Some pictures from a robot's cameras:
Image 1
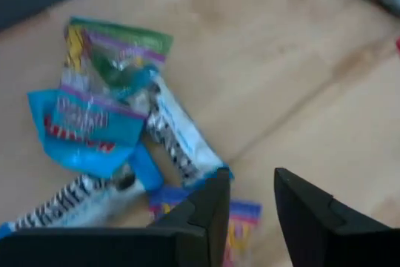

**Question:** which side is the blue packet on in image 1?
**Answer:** Left.

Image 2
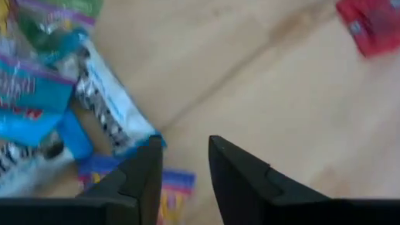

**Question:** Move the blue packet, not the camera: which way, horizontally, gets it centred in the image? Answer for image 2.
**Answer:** Right.

